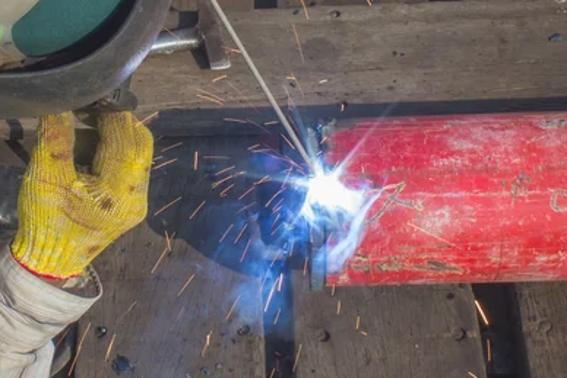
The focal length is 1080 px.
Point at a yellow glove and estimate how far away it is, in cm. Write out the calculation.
Location: (81, 197)
Edges: (31, 270), (132, 116)
Apparent span = √((132 − 31)² + (270 − 116)²) = 184 px
Real span ≈ 16.1 cm
Depth = focal length × real span / apparent span = 1080 × 16.1 / 184 = 94.5 cm
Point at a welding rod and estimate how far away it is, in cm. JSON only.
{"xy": [247, 60], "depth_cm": 97.7}
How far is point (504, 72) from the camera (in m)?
1.086
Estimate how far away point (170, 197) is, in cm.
109.5
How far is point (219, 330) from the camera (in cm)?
102.9
